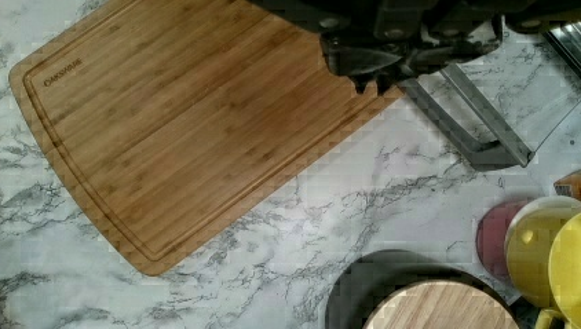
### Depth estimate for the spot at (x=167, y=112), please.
48.7 centimetres

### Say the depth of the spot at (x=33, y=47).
49.6 centimetres

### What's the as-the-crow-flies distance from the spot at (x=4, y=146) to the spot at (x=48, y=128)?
5.5 centimetres

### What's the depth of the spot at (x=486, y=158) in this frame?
45.6 centimetres

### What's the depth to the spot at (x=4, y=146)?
48.6 centimetres

